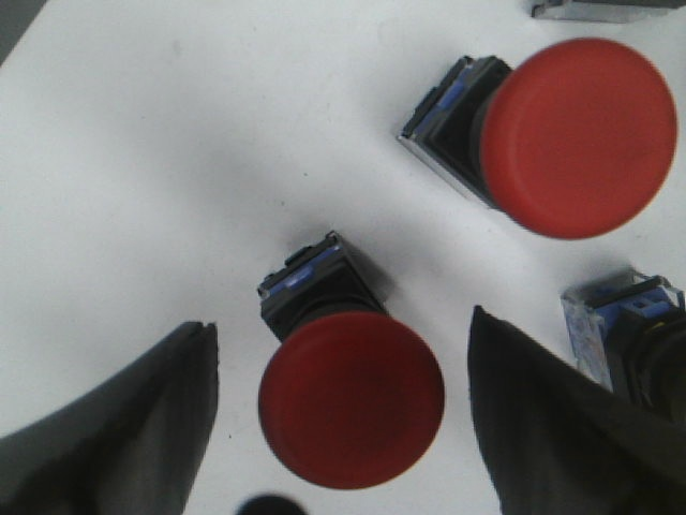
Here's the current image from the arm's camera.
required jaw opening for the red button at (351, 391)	3.8 centimeters
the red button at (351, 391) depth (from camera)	10.6 centimeters
